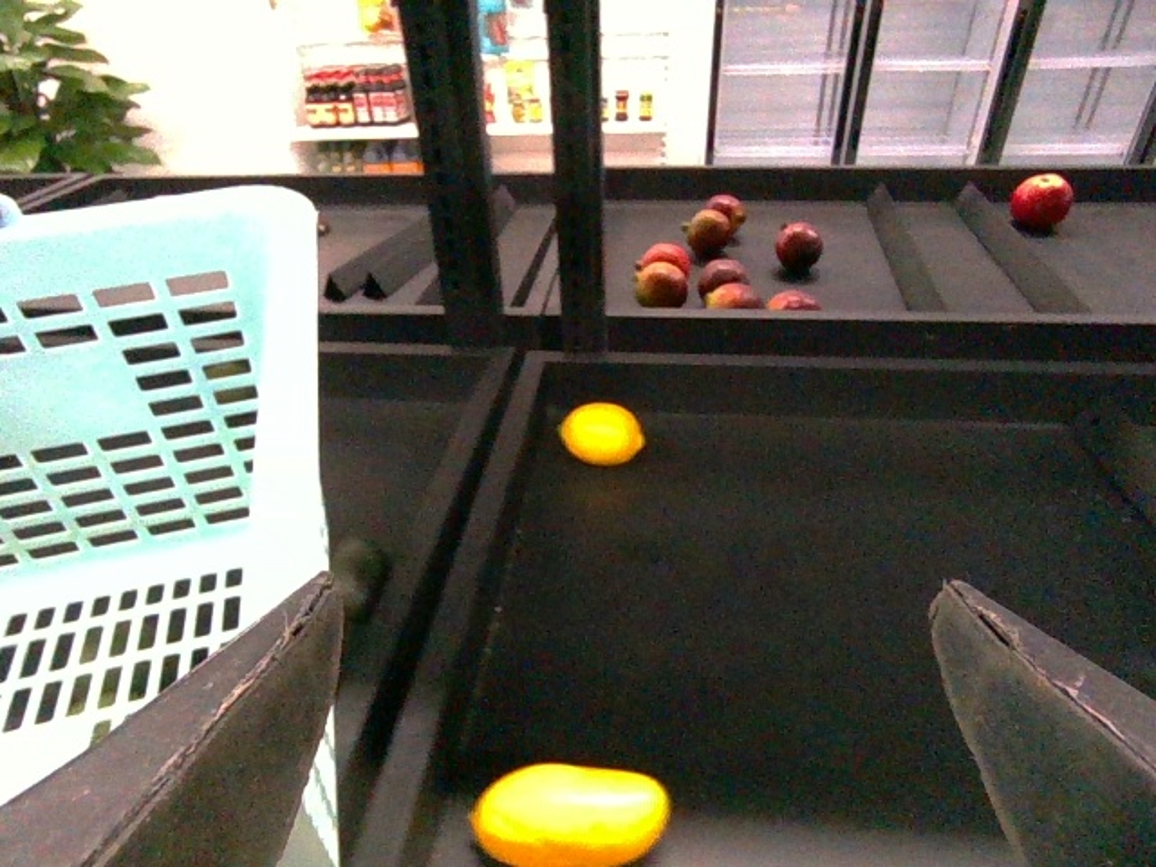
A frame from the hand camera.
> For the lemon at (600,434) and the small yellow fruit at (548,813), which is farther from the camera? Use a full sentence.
Comparing how far the lemon at (600,434) and the small yellow fruit at (548,813) are from the camera, the farther is the lemon.
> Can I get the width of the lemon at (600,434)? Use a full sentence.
Measured across, the lemon at (600,434) comes to 9.0 centimeters.
